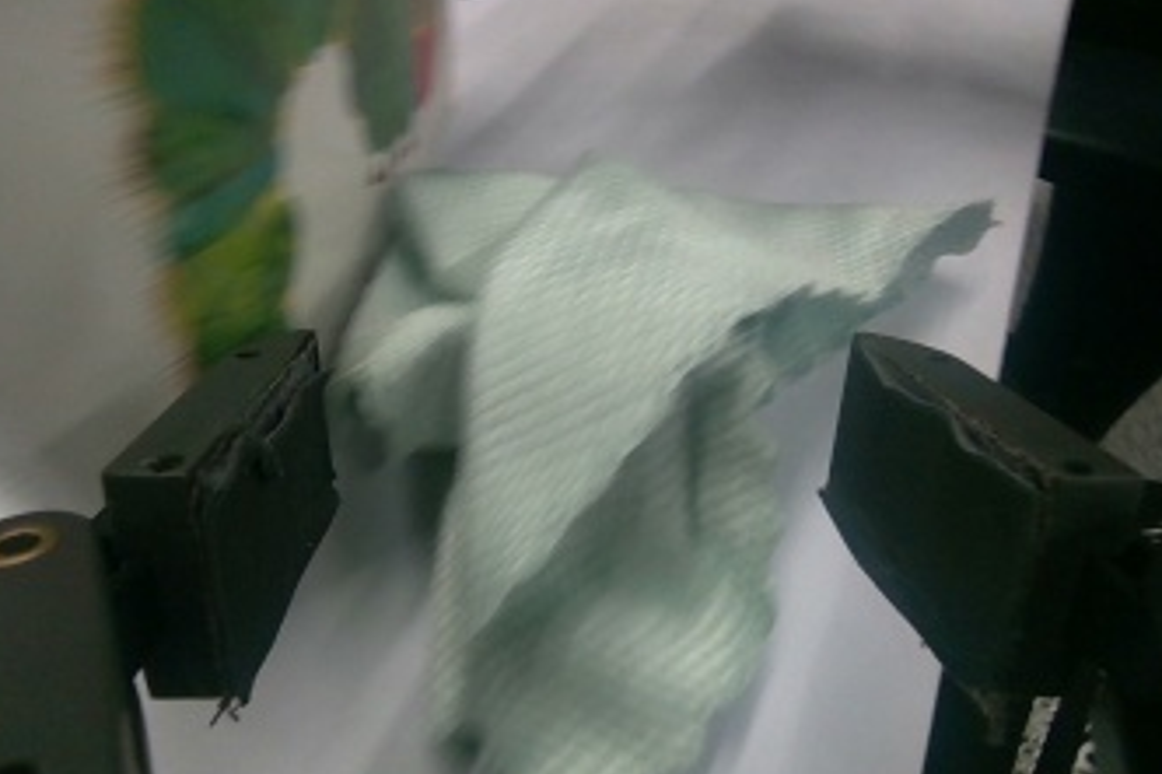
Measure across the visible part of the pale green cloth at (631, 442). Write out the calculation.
Real span ≈ 10.3 cm
Edge pixels: (364, 301), (779, 520)
Span in pixels = sqrt((779 - 364)^2 + (520 - 301)^2) = 469 px
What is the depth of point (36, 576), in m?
0.065
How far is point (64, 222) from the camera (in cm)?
9.5
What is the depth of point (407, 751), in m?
0.133
